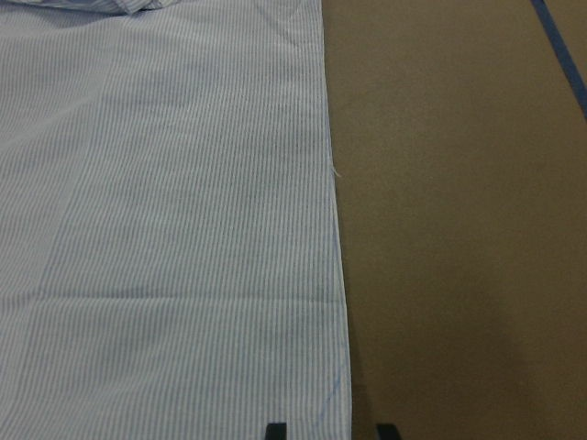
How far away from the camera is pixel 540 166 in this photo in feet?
0.821

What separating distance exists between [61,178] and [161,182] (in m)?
0.062

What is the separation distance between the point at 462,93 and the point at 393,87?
1.79 inches

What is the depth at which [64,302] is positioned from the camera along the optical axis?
0.710 feet

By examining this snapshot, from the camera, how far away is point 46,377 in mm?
200

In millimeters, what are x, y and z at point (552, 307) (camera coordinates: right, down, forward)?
(128, 44, 210)

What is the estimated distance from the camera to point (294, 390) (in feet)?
0.637

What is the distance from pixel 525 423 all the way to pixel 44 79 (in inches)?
13.62

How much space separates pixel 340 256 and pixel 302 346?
0.051m

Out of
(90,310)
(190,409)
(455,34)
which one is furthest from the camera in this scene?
(455,34)

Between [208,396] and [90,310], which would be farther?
[90,310]

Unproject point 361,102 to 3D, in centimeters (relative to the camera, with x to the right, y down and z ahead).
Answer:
(4.4, -7.7, 27.9)

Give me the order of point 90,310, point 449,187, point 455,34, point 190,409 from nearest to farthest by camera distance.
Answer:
1. point 190,409
2. point 90,310
3. point 449,187
4. point 455,34

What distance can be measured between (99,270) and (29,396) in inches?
2.57

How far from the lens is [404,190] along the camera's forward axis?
24.6cm

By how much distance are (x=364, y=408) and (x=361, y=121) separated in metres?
0.168

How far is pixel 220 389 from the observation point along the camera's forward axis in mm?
195

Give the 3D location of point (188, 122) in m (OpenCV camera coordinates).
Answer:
(-0.068, -0.062, 0.272)

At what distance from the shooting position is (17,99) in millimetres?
283

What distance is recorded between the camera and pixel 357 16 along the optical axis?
320 mm

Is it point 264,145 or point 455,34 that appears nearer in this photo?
point 264,145

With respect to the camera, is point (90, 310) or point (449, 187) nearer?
point (90, 310)

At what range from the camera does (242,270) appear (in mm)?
223
